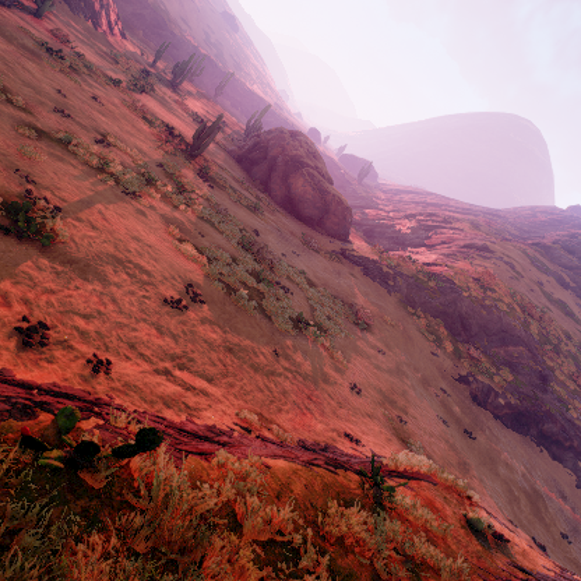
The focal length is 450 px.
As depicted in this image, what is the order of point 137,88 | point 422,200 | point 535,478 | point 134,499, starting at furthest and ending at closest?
point 422,200 → point 137,88 → point 535,478 → point 134,499

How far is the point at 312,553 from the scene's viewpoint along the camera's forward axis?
426 cm

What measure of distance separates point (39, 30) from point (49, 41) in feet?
4.35

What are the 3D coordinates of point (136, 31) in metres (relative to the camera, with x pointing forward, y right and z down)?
(57.78, -20.77, -35.09)

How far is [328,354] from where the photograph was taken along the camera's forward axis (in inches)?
640

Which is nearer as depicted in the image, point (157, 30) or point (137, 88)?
point (137, 88)

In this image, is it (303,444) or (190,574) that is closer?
(190,574)

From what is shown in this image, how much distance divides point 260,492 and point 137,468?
53.1 inches

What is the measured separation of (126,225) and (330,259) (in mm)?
17389

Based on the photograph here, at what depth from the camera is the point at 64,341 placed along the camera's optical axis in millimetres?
7942

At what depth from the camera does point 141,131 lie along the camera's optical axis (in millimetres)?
21718

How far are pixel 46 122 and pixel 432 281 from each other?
82.5 feet

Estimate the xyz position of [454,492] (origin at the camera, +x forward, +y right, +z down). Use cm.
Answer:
(789, 280, 339)

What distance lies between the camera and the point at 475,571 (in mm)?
5879

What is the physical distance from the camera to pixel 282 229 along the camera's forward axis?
1047 inches

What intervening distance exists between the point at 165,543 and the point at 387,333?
2128cm

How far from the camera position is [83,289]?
30.7 feet

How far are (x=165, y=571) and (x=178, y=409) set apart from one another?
480cm

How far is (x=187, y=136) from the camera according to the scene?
28.8 m

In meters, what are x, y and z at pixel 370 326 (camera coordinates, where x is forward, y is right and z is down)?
(23.04, 4.14, 1.72)

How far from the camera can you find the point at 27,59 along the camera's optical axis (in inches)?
714

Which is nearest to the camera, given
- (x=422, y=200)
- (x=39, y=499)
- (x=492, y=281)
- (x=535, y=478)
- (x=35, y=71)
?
(x=39, y=499)

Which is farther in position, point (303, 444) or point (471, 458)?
point (471, 458)
